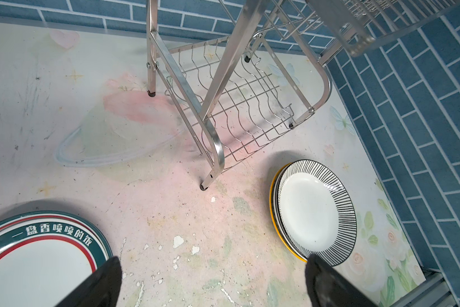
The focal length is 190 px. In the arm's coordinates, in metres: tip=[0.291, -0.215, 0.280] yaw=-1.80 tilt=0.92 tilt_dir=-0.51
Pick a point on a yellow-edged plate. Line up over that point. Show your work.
Yellow-edged plate: at (271, 204)
Spot straight below the gripper: (161, 244)
Error right in the image ≈ 0.206 m
Error up in the image ≈ 0.064 m
Image right, in the arm's axes = (cos(yaw), sin(yaw)) = (cos(-1.80), sin(-1.80)) = (-0.227, -0.974)
Image up, in the arm's axes = (-sin(yaw), cos(yaw)) = (0.974, -0.227)
Move = error right * image right + error up * image up = 0.206 * (-0.227, -0.974) + 0.064 * (0.974, -0.227) = (0.016, -0.215) m
Target = tip + move = (0.291, -0.215) + (0.016, -0.215) = (0.307, -0.430) m
Distance to move = sqrt(0.016^2 + (-0.215)^2) = 0.216 m
Already lined up (within 0.02 m)? 0.216 >= 0.02, so no
